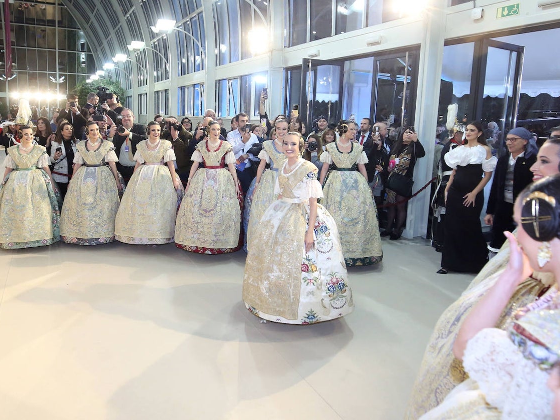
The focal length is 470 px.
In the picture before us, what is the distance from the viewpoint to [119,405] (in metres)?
2.59

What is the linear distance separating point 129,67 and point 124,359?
2807 centimetres

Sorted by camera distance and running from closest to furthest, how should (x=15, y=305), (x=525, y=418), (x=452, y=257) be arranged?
1. (x=525, y=418)
2. (x=15, y=305)
3. (x=452, y=257)

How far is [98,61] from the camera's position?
113 ft

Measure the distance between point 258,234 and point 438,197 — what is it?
3278 millimetres

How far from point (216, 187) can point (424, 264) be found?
2.54 m

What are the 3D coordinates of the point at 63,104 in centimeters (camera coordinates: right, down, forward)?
(-1533, -750, 3317)

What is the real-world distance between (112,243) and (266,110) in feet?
19.2

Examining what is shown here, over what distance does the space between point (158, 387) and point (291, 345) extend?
3.26 feet

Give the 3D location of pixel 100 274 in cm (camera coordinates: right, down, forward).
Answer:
(-181, 65, 471)

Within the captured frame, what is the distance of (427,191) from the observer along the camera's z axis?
652cm

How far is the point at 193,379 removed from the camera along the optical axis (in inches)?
113

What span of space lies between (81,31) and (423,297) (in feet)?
116

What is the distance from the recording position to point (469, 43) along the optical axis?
20.6 feet

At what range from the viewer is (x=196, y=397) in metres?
2.69

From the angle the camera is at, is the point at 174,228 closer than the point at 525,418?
No

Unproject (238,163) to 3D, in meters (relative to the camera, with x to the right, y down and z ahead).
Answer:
(-0.55, -0.61, 6.14)

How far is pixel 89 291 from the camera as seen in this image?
13.9 feet

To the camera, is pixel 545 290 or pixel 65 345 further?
pixel 65 345

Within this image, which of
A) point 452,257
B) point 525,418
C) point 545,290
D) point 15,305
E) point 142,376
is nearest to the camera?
point 525,418

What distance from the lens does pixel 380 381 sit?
2932 millimetres

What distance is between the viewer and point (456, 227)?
16.7 feet

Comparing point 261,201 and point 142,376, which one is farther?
point 261,201
